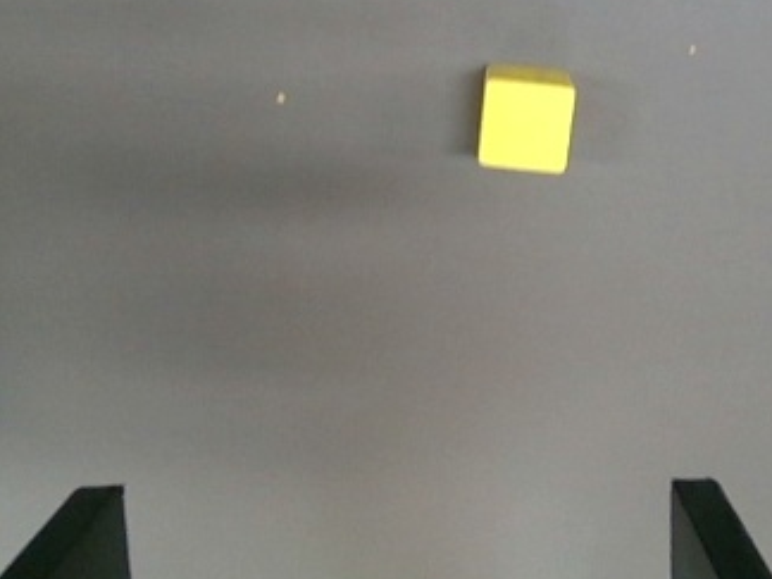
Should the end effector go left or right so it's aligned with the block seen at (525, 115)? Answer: Hmm, right.
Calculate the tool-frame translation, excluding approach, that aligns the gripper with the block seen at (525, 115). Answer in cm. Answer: Go 5.0 centimeters right and 4.5 centimeters up.
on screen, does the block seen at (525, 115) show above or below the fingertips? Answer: The block seen at (525, 115) appears above the fingertips in the image.
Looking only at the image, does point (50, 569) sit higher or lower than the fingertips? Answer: Point (50, 569) is lower in the image.
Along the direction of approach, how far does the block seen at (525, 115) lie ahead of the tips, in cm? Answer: 35.7 centimeters more.
